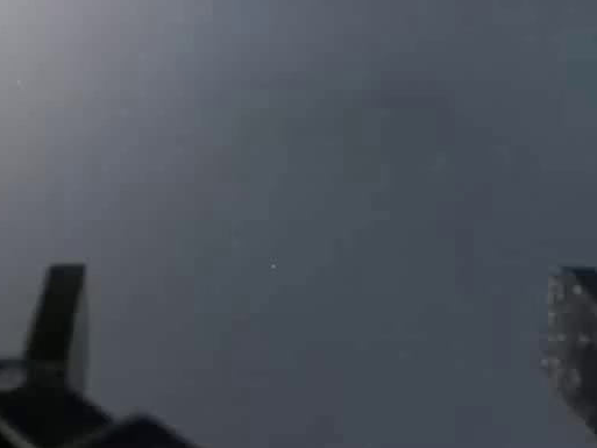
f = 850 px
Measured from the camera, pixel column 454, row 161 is 45 centimetres away.
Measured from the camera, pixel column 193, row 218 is 48 centimetres away.
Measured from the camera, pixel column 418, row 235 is 47 centimetres away.
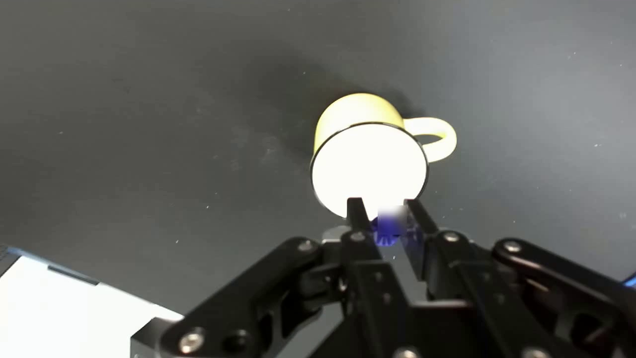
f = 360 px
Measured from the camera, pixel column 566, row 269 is 11 centimetres away.
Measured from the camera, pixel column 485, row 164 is 39 centimetres away.
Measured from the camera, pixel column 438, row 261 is 12 centimetres away.
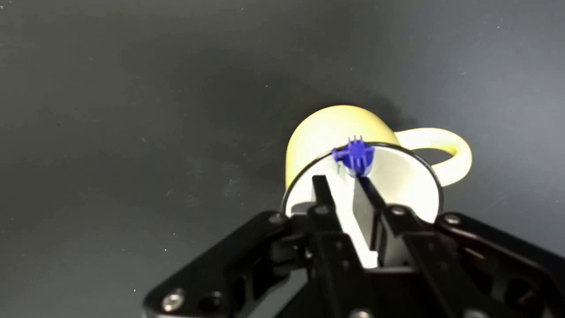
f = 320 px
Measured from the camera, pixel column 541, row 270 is 9 centimetres away.
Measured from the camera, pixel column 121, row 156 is 27 centimetres away.
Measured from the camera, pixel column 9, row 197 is 29 centimetres away.
